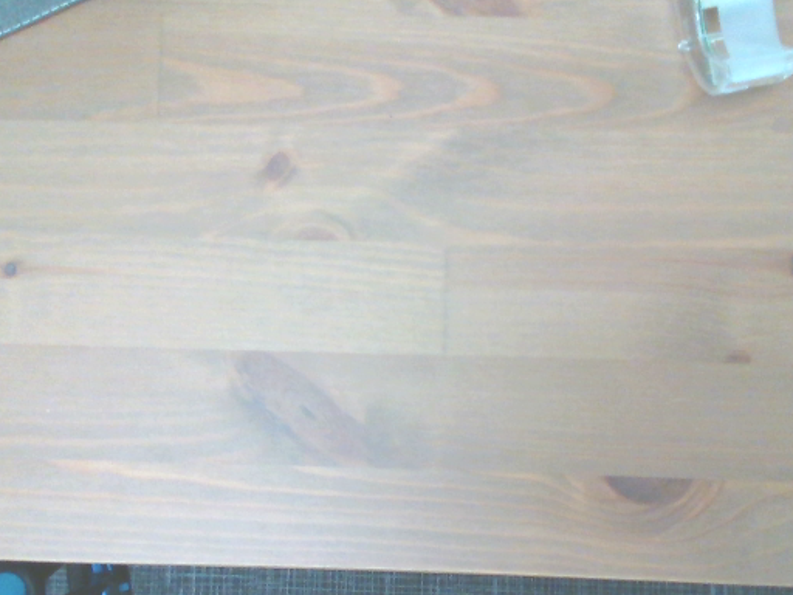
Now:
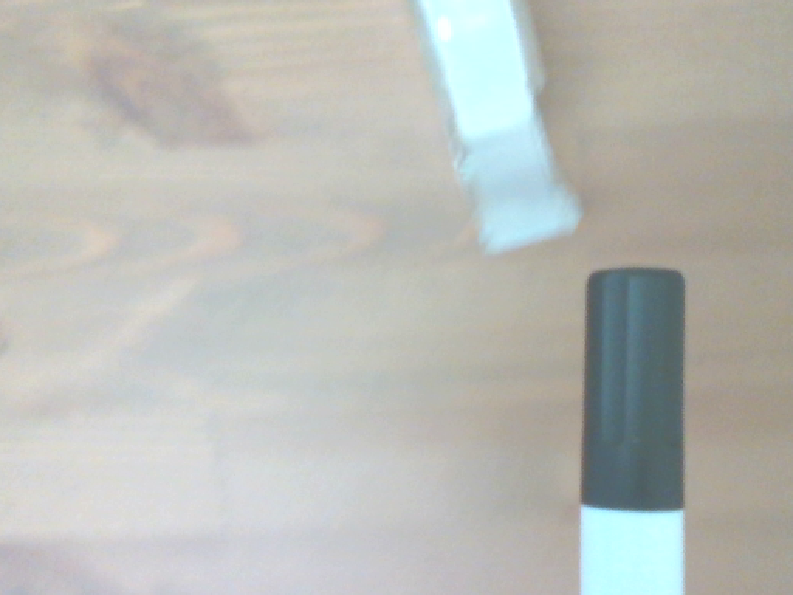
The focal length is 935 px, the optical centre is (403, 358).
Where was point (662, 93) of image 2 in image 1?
out of view
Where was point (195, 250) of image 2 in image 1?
[457, 106]
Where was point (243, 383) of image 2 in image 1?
[483, 218]
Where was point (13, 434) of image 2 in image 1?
[287, 248]
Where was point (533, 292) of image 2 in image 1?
[727, 158]
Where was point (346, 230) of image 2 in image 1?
[580, 98]
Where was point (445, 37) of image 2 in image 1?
out of view
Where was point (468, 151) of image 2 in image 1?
[715, 15]
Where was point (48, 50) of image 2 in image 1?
out of view
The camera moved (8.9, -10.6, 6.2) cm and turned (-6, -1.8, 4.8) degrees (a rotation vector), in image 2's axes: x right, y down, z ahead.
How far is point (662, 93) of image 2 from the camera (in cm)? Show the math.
Same point in image 1: out of view, so can't triangulate
Depth ≈ 28.2 cm
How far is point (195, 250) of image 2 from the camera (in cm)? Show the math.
Same point in image 1: (457, 106)
Lens distortion: small
Corrected for the turn = (457, 106) rotated by (6, 1.8, -4.8) degrees = (463, -8)
Shift in x = 463 - 195 = 268 px
Pixels from centre = 463 - 403 = 60 px
Depth = (focal length · move right - pixels from centre · move ahead) / shift = (935 · 8.9 - 60 · 6.2) / 268 = (8321.5 - 372) / 268 = 7949.5 / 268 = 29.7 cm
